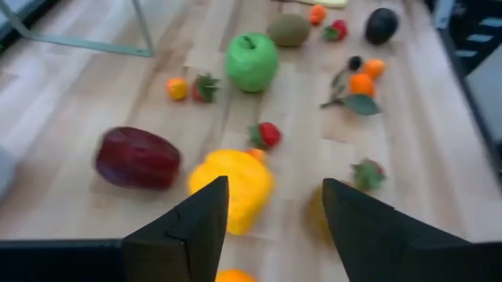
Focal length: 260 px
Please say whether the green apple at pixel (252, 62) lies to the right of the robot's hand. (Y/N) N
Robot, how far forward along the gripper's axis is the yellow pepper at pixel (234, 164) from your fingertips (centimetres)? Something like 12.8 cm.
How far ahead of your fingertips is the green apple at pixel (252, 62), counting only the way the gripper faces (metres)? The green apple at pixel (252, 62): 0.243 m.
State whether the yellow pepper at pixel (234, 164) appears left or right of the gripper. Hmm, left.
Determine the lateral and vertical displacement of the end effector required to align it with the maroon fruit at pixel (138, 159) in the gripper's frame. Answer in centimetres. The gripper should go 12.2 cm left and 4.3 cm down.
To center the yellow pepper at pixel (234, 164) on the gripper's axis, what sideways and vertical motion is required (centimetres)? It's 2.9 cm left and 4.7 cm down.
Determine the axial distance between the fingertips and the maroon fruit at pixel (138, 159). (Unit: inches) Around 5.1 in to go.
